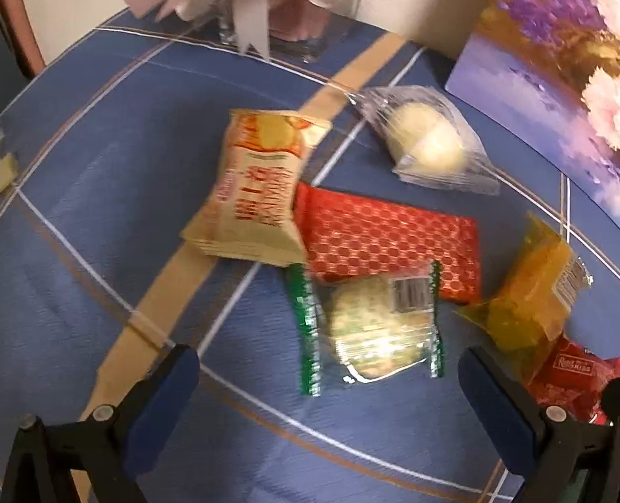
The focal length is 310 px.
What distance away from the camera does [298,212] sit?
166 mm

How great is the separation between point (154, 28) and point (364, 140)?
31.4 centimetres

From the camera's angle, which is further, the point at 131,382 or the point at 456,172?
the point at 456,172

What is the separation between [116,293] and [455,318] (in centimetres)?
20.3

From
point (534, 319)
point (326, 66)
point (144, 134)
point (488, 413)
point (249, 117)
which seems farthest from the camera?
point (326, 66)

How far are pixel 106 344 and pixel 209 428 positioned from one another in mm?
76

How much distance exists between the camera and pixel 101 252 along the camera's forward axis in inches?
6.45

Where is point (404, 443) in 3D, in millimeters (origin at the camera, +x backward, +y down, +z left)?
(-136, 103, -50)

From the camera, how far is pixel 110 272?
0.160m

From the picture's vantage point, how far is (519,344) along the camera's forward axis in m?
0.132

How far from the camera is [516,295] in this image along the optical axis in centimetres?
13.5

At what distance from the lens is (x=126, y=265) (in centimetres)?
16.2

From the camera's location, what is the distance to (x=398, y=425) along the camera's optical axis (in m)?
0.140

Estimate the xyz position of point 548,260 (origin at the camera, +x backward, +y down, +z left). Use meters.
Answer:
(-0.138, 0.004, -0.136)

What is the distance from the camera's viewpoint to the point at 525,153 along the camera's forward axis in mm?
229

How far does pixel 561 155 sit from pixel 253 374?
326mm

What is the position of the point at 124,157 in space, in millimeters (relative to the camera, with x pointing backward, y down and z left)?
(-192, -71, 139)

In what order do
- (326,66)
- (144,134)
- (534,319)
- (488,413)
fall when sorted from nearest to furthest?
(488,413)
(534,319)
(144,134)
(326,66)

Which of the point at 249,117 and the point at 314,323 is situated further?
the point at 249,117

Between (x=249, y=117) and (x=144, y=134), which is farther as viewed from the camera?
(x=144, y=134)

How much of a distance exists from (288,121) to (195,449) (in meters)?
0.189

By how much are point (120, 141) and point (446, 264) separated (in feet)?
0.822

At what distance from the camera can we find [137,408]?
0.215ft
